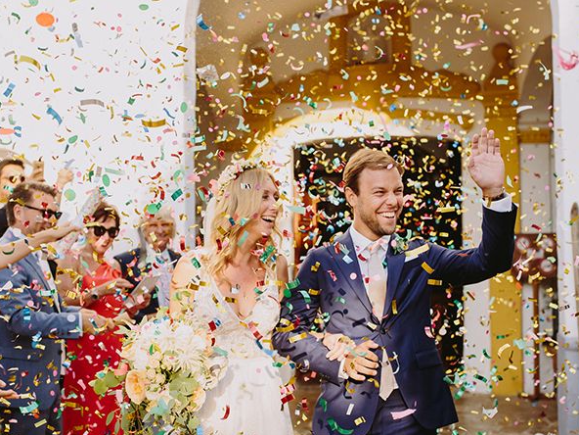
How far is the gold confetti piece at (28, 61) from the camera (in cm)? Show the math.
Opposite edges: (18, 57), (41, 65)
Physical size: about 18.3 cm
Apparent size = sqrt((41 - 18)^2 + (65 - 57)^2) = 24 px
Focal length: about 790 px
Distance from the camera = focal length * physical size / apparent size = 790 * 18.3 / 24 = 602.4 cm
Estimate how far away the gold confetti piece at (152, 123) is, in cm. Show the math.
Opposite edges: (141, 123), (166, 123)
Physical size: about 20.1 cm
Apparent size = 166 - 141 = 25 px
Distance from the camera = focal length * physical size / apparent size = 790 * 20.1 / 25 = 635.2 cm
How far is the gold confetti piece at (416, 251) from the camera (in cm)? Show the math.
Opposite edges: (405, 257), (429, 247)
Physical size: about 10.7 cm
Apparent size = sqrt((429 - 405)^2 + (257 - 247)^2) = 26 px
Distance from the camera = focal length * physical size / apparent size = 790 * 10.7 / 26 = 325.1 cm
